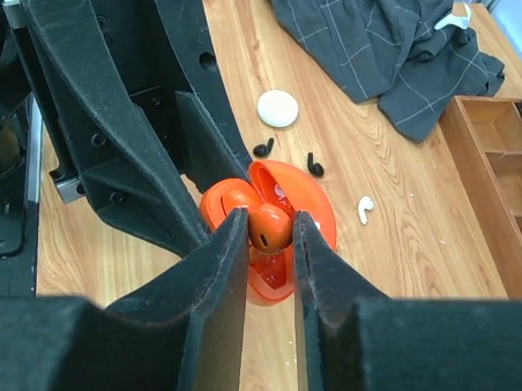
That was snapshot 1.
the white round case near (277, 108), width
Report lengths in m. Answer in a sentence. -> To fit around the white round case near (277, 108), the fingers should spread 0.050 metres.
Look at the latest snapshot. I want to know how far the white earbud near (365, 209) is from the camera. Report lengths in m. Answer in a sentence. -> The white earbud near (365, 209) has a depth from the camera of 0.502 metres.
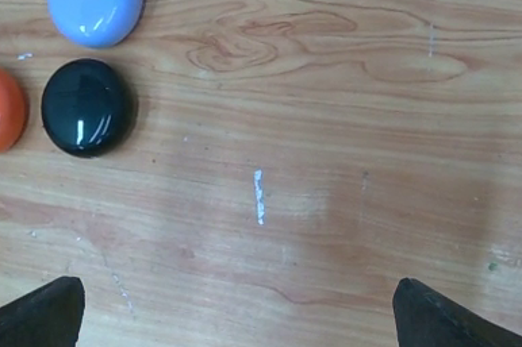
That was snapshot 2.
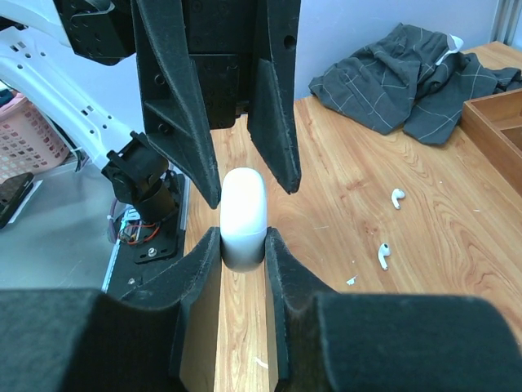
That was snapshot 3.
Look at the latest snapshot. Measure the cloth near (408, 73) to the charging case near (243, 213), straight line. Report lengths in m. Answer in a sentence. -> Taking depth into account, the cloth near (408, 73) and the charging case near (243, 213) are 0.556 metres apart.
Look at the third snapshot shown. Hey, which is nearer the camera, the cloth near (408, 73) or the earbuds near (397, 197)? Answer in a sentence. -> Looking at the cloth near (408, 73) and the earbuds near (397, 197), what sits nearer the lens is the earbuds.
